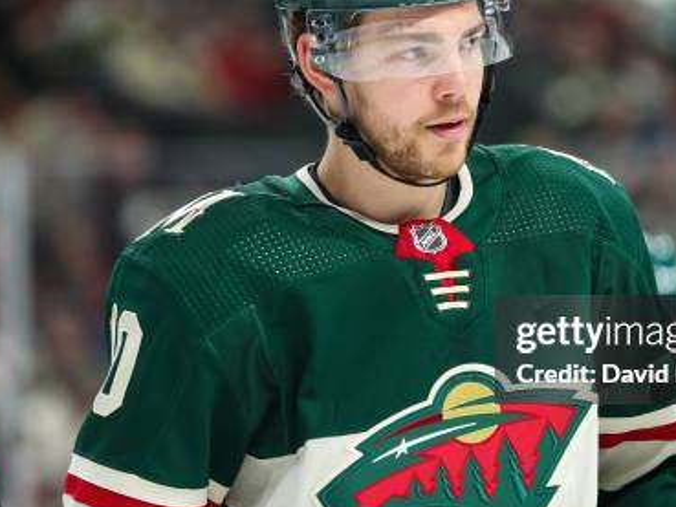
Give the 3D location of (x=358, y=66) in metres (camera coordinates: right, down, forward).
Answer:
(0.02, -0.18, 3.96)

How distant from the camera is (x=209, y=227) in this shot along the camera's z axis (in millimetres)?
3932

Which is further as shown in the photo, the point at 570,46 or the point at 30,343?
the point at 570,46

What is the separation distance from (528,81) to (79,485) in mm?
9360

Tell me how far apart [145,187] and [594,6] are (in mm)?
4519

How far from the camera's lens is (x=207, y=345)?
149 inches

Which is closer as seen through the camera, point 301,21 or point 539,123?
point 301,21

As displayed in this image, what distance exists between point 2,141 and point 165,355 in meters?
8.27

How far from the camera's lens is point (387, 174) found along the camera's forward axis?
398cm

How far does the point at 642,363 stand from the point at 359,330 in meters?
0.42

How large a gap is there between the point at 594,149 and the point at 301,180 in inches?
311

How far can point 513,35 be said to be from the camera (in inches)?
164

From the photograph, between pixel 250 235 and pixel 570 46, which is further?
pixel 570 46

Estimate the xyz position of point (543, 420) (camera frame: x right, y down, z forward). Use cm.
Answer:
(21, 17, 401)

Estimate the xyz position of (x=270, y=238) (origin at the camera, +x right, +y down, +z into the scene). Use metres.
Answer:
(-0.07, -0.01, 3.93)

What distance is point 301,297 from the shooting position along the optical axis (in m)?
3.86

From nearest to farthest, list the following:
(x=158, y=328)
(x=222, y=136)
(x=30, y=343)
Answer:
(x=158, y=328), (x=30, y=343), (x=222, y=136)

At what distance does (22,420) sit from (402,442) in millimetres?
5622

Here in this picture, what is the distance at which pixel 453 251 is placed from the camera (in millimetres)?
3997

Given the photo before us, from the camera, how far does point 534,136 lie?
12194 mm

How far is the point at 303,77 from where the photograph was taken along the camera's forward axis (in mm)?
4121

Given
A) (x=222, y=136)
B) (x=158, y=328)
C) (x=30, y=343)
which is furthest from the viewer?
(x=222, y=136)

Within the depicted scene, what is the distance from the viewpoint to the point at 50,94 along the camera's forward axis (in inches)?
498
